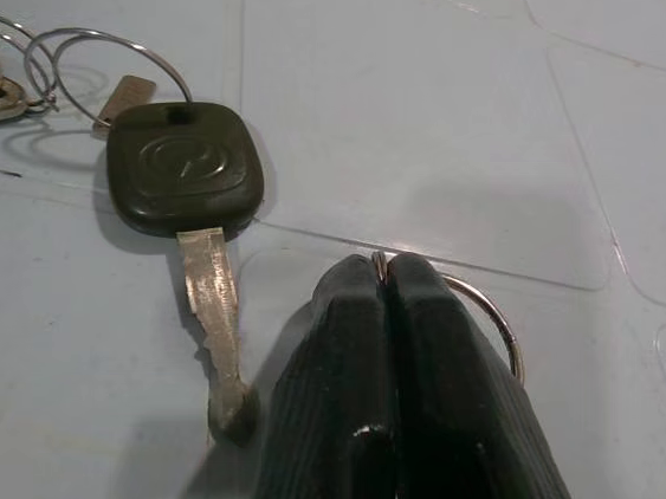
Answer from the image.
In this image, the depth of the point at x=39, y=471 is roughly 8.0cm.
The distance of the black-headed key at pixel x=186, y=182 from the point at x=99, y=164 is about 2.4cm.
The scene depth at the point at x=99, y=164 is 11.1cm.
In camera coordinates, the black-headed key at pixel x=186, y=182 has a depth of 10.3cm.
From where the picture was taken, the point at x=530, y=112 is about 15.9cm away.
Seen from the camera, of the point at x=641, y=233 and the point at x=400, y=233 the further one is the point at x=641, y=233.
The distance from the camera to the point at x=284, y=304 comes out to 10.4cm.
